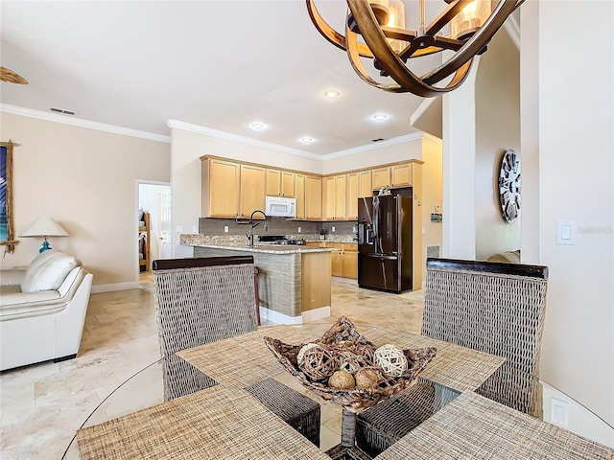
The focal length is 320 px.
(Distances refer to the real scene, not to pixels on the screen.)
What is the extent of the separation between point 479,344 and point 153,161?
19.4 feet

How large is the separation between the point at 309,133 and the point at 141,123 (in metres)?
2.71

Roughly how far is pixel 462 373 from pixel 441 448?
418 mm

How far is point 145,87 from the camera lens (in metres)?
3.84

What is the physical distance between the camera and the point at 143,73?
350cm

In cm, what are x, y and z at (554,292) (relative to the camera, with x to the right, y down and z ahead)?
(125, 32, 164)

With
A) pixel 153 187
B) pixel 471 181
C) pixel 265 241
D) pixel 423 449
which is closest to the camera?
pixel 423 449

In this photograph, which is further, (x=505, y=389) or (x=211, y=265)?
(x=211, y=265)

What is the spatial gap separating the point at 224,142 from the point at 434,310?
16.5 ft

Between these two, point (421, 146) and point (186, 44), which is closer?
point (186, 44)

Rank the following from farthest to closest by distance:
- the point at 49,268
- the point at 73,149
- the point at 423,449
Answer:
the point at 73,149 → the point at 49,268 → the point at 423,449

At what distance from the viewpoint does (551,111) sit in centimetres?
164

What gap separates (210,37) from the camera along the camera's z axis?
9.42ft

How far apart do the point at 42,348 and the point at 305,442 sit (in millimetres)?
2913

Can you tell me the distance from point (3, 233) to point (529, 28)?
242 inches

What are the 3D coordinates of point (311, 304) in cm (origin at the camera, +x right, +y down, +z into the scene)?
(5, 88, 383)

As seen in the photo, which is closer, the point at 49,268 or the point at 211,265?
the point at 211,265

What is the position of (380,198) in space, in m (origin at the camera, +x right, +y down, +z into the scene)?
(1.22, -0.52, 5.41)

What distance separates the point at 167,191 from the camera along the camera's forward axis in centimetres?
792

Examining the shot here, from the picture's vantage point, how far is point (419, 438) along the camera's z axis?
66 centimetres

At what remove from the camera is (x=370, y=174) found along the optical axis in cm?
618

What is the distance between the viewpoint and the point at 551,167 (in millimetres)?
1634

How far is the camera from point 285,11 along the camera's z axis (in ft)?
8.24
